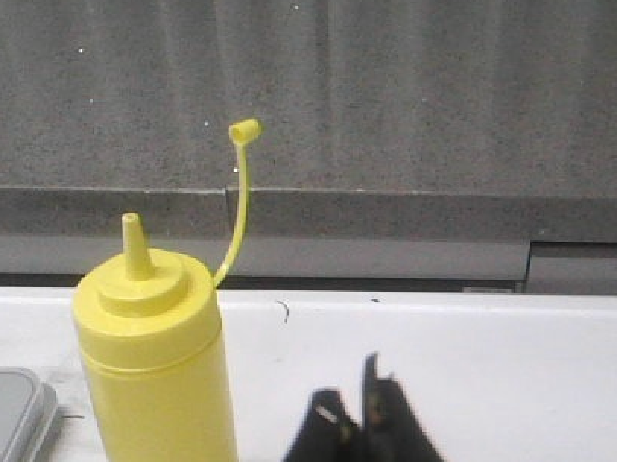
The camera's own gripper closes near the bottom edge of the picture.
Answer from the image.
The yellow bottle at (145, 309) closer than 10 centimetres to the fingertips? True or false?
False.
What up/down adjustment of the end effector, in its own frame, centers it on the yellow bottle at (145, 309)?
Down 6.4 centimetres.
